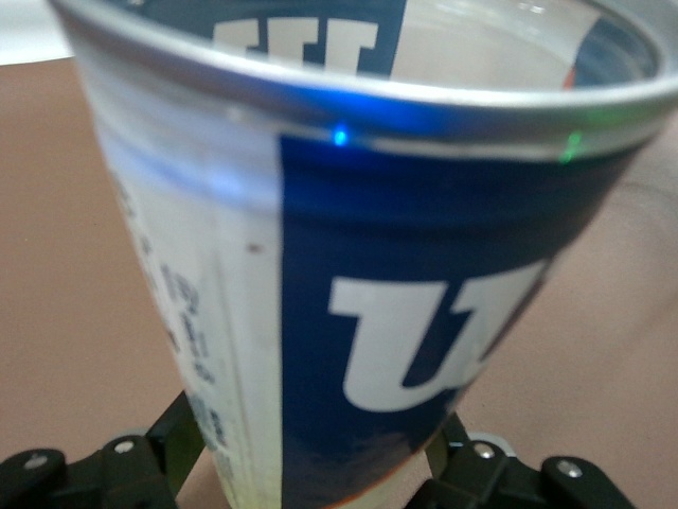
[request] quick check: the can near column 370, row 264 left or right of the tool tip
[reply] Going by the photo, right.
